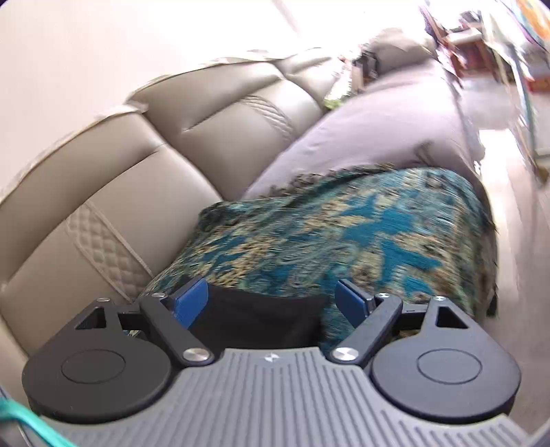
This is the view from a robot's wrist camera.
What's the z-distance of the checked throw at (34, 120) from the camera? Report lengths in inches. not visible
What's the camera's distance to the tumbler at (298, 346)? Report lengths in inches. tumbler not found
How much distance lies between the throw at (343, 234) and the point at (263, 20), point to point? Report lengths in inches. 65.5
